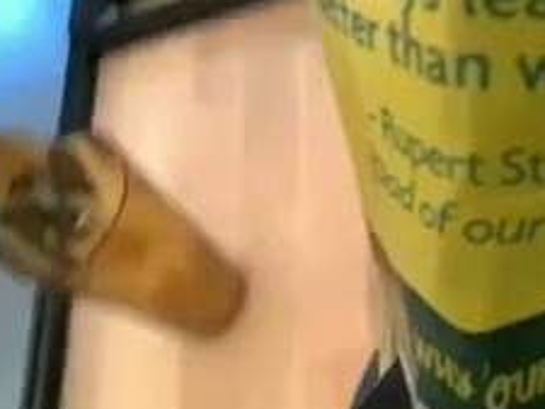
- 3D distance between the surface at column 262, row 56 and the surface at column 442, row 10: 60.7 centimetres
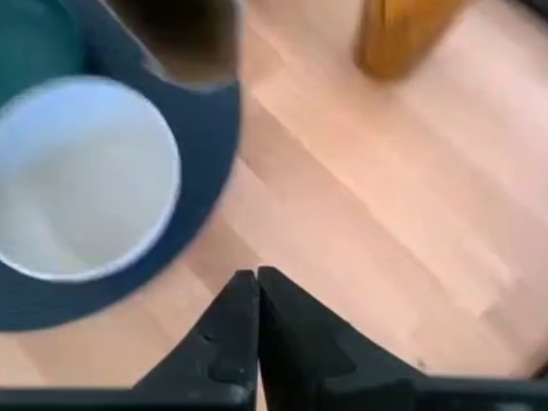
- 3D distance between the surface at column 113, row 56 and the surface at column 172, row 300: 23.1 centimetres
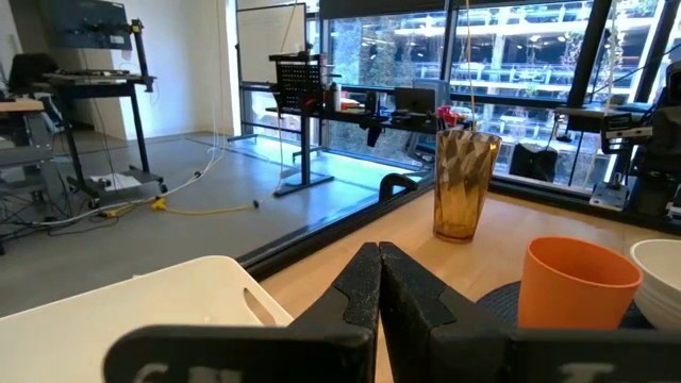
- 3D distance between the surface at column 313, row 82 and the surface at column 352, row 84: 184.7 centimetres
